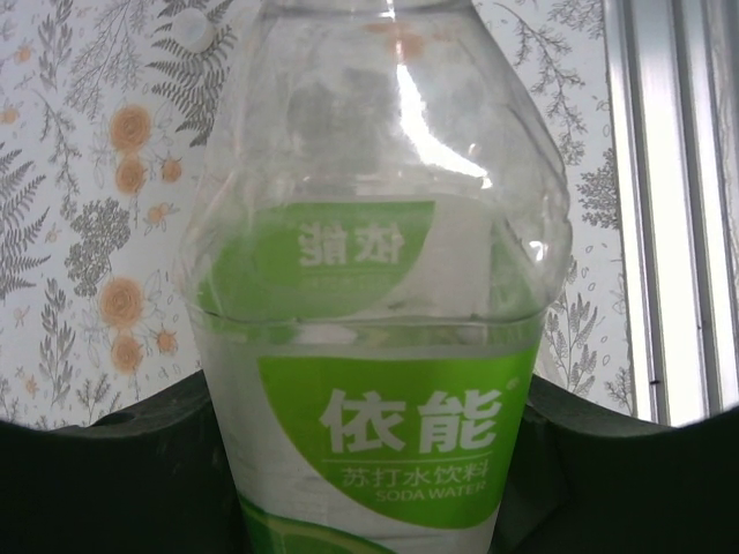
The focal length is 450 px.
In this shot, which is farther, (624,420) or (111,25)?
(111,25)

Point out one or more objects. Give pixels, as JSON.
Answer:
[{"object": "green bottle", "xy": [381, 289]}]

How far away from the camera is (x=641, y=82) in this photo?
11.71 inches

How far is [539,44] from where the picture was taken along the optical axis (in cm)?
31.3

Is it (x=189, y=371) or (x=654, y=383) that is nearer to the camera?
(x=654, y=383)

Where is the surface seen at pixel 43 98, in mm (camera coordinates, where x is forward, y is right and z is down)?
(402, -289, -161)

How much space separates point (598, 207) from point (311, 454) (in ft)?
0.949

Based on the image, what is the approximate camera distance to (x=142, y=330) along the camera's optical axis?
36.4cm

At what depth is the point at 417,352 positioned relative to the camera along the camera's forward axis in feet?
0.208

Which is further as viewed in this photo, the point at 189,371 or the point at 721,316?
the point at 189,371

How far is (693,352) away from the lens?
0.923 ft

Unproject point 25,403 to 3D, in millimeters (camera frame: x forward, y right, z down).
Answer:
(383, -290, 107)

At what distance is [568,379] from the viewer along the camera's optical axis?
294 millimetres

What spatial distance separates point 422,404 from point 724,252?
1.010ft

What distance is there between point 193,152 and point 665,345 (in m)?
0.369

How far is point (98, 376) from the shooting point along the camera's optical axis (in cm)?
37.0

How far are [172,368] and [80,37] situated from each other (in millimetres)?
306

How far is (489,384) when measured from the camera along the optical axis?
66 mm
